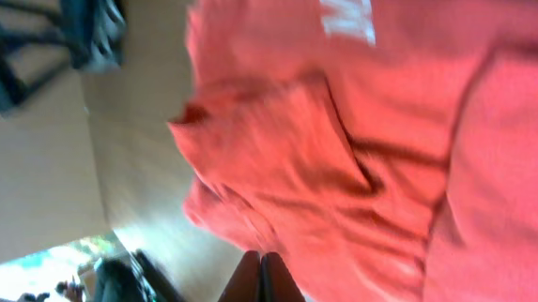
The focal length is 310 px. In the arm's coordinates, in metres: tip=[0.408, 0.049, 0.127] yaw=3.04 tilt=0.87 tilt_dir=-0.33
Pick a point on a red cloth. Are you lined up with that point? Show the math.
Red cloth: pixel (318, 124)
Where the gripper would land if lowered straight down: (425, 181)
Offset right in the image ≈ -0.071 m
Offset up in the image ≈ 0.025 m
Image right, in the arm's axes = (cos(yaw), sin(yaw)) = (cos(3.04), sin(3.04)) = (-0.995, 0.101)
Image up, in the arm's axes = (-sin(yaw), cos(yaw)) = (-0.101, -0.995)
Move = offset right × image right + offset up × image up = -0.071 × (-0.995, 0.101) + 0.025 × (-0.101, -0.995) = (0.068, -0.032) m
New position = tip + move = (0.408, 0.049) + (0.068, -0.032) = (0.476, 0.017) m
Distance to move = √(0.068² + (-0.032)²) = 0.075 m
Lined up (within 0.02 m)? 0.075 ≥ 0.02, so no
